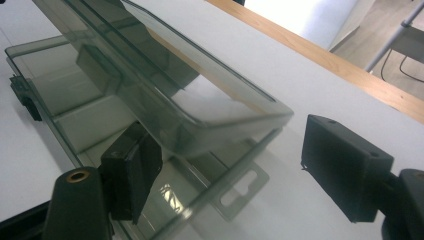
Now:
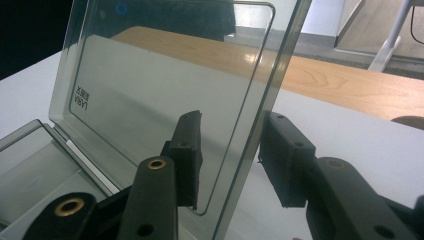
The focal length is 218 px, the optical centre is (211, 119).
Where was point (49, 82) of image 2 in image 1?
out of view
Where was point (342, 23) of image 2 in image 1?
[334, 43]
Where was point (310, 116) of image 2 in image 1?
[330, 83]
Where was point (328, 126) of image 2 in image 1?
[340, 91]
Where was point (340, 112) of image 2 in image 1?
[349, 86]
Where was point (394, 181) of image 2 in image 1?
[373, 127]
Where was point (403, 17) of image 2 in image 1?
[381, 55]
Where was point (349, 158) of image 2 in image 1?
[351, 111]
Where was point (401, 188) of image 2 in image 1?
[376, 131]
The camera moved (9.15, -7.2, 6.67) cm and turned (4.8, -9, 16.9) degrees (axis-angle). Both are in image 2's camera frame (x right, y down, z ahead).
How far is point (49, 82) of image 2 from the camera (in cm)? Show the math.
Same point in image 1: out of view, so can't triangulate
Estimated depth ≈ 33.5 cm
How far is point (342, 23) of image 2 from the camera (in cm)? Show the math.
Same point in image 1: (334, 43)
Lens distortion: small
Without the rotation = (334, 43) rotated by (-4.8, 9, -16.9) degrees = (350, 17)
Disparity in x = 350 - 342 = 8 px, too small to triangulate
Estimated depth ≈ 140.9 cm
